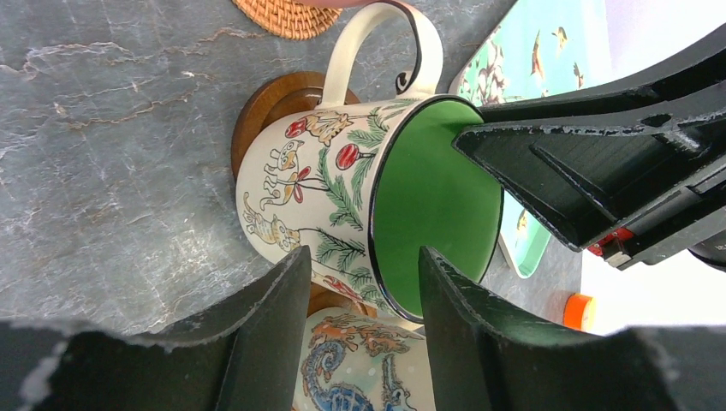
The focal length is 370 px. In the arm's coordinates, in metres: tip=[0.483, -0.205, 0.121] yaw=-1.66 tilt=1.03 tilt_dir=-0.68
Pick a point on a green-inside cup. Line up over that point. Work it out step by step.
Green-inside cup: pixel (437, 196)
Going straight down, the gripper lands at: (364, 252)
Offset right in the image ≈ 0.042 m
Offset up in the image ≈ 0.021 m
Image right, in the arm's axes = (cos(yaw), sin(yaw)) = (cos(-1.66), sin(-1.66)) = (-0.089, -0.996)
Image up, in the arm's axes = (-sin(yaw), cos(yaw)) = (0.996, -0.089)
Move = offset right × image right + offset up × image up = 0.042 × (-0.089, -0.996) + 0.021 × (0.996, -0.089) = (0.017, -0.044) m
New position = tip + move = (0.483, -0.205) + (0.017, -0.044) = (0.500, -0.249) m
Distance to move = √(0.017² + (-0.044)²) = 0.047 m
Already lined up (within 0.02 m)? 0.047 ≥ 0.02, so no
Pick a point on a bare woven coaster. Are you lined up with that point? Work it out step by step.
Bare woven coaster: pixel (295, 21)
Going straight down, the gripper lands at: (364, 252)
Offset right in the image ≈ 0.031 m (measured parallel to the ground, though from here the point appears left of the landing spot)
Offset up in the image ≈ 0.126 m
Image right, in the arm's axes = (cos(yaw), sin(yaw)) = (cos(-1.66), sin(-1.66)) = (-0.089, -0.996)
Image up, in the arm's axes = (-sin(yaw), cos(yaw)) = (0.996, -0.089)
Move = offset right × image right + offset up × image up = 0.031 × (-0.089, -0.996) + 0.126 × (0.996, -0.089) = (0.123, -0.042) m
New position = tip + move = (0.483, -0.205) + (0.123, -0.042) = (0.606, -0.247) m
Distance to move = √(0.123² + (-0.042)²) = 0.130 m
Lined up (within 0.02 m)? 0.130 ≥ 0.02, so no
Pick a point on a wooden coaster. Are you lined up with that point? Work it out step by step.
Wooden coaster: pixel (288, 96)
Going straight down, the gripper lands at: (364, 252)
Offset right in the image ≈ 0.023 m (measured parallel to the ground, though from here the point appears left of the landing spot)
Offset up in the image ≈ 0.078 m
Image right, in the arm's axes = (cos(yaw), sin(yaw)) = (cos(-1.66), sin(-1.66)) = (-0.089, -0.996)
Image up, in the arm's axes = (-sin(yaw), cos(yaw)) = (0.996, -0.089)
Move = offset right × image right + offset up × image up = 0.023 × (-0.089, -0.996) + 0.078 × (0.996, -0.089) = (0.076, -0.030) m
New position = tip + move = (0.483, -0.205) + (0.076, -0.030) = (0.559, -0.235) m
Distance to move = √(0.076² + (-0.030)²) = 0.082 m
Lined up (within 0.02 m)? 0.082 ≥ 0.02, so no
